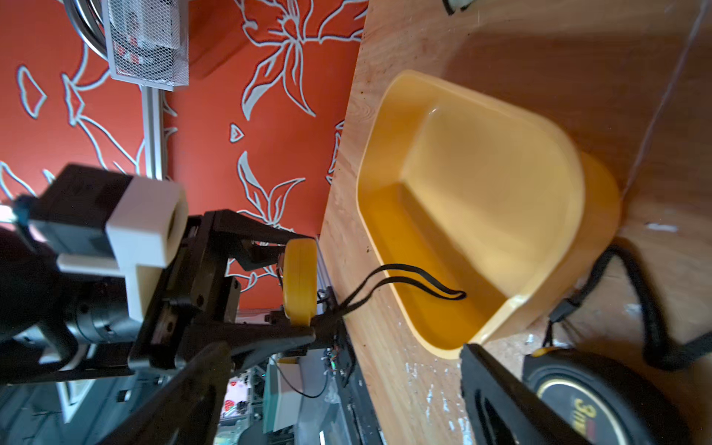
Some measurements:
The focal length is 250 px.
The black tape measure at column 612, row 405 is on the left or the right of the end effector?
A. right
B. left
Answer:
A.
